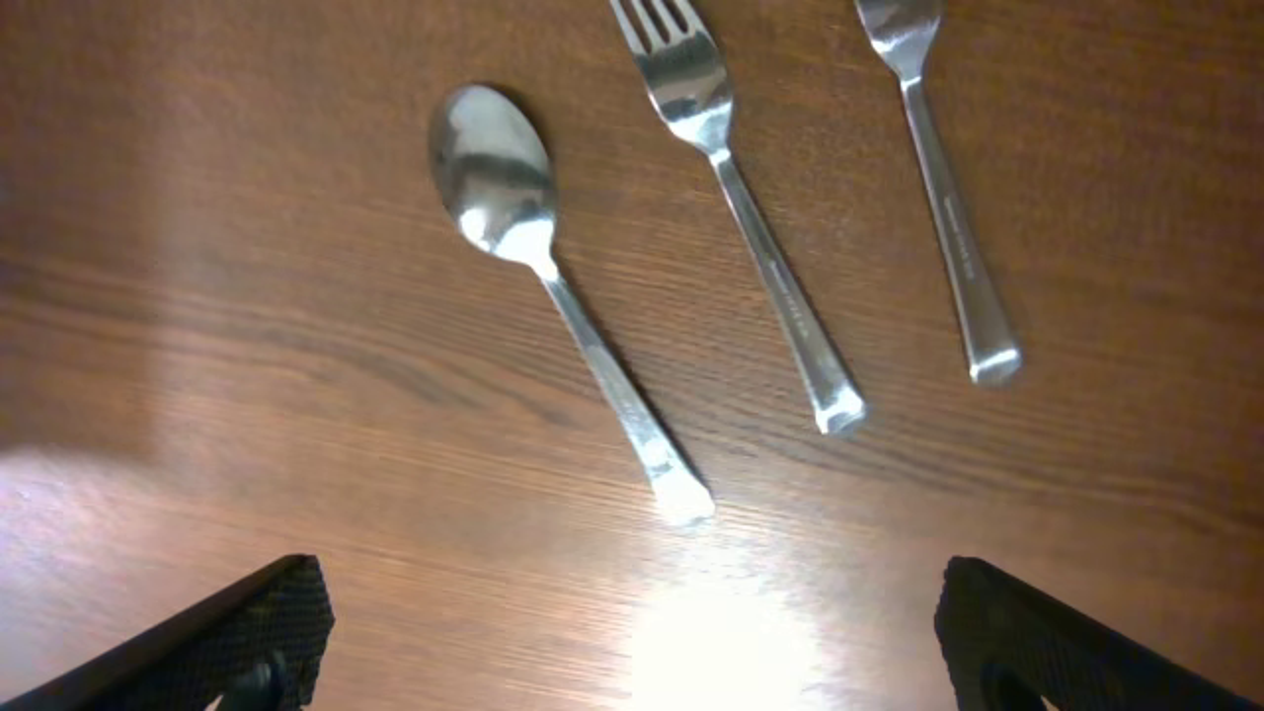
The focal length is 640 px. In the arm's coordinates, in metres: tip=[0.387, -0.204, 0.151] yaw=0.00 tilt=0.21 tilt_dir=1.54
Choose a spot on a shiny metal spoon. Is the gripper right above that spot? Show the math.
Shiny metal spoon: at (488, 158)
Spot straight below the gripper: (625, 355)
Offset right in the picture ≈ -0.050 m
Offset up in the picture ≈ 0.074 m
Picture right, in the arm's axes = (cos(yaw), sin(yaw)) = (cos(0.00), sin(0.00)) = (1.000, 0.000)
Picture up, in the arm's axes = (-sin(yaw), cos(yaw)) = (0.000, 1.000)
Move = offset right × picture right + offset up × picture up = -0.050 × (1.000, 0.000) + 0.074 × (0.000, 1.000) = (-0.050, 0.074) m
Target = tip + move = (0.387, -0.204) + (-0.050, 0.074) = (0.337, -0.130) m
Distance to move = √((-0.050)² + 0.074²) = 0.089 m
Lined up (within 0.02 m)? 0.089 ≥ 0.02, so no
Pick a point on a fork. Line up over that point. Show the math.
Fork: at (682, 68)
Spot straight below the gripper: (625, 355)
Offset right in the picture ≈ 0.019 m
Offset up in the picture ≈ 0.105 m
Picture right, in the arm's axes = (cos(yaw), sin(yaw)) = (cos(0.00), sin(0.00)) = (1.000, 0.000)
Picture up, in the arm's axes = (-sin(yaw), cos(yaw)) = (0.000, 1.000)
Move = offset right × picture right + offset up × picture up = 0.019 × (1.000, 0.000) + 0.105 × (0.000, 1.000) = (0.019, 0.105) m
Target = tip + move = (0.387, -0.204) + (0.019, 0.105) = (0.406, -0.099) m
Distance to move = √(0.019² + 0.105²) = 0.107 m
Lined up before the move (within 0.02 m)? 0.107 ≥ 0.02, so no
